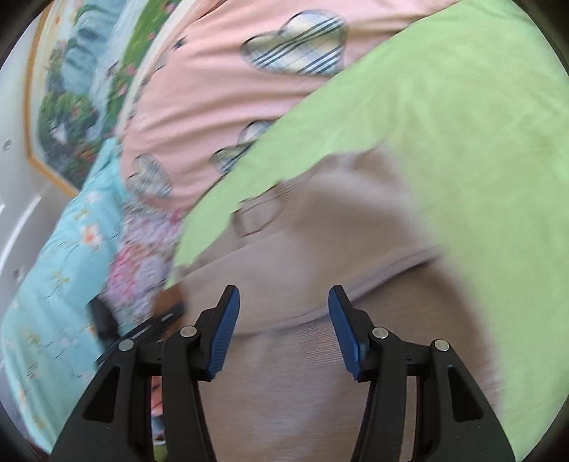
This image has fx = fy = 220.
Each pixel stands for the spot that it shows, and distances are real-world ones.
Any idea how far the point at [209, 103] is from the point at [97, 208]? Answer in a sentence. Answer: My estimate is 57.7 centimeters.
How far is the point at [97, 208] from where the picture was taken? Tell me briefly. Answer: 59.0 centimeters from the camera.
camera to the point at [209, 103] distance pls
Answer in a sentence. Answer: The camera is 42.1 centimeters from the point at [209, 103].
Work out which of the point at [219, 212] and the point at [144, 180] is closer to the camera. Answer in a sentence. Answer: The point at [219, 212] is the nearer one.
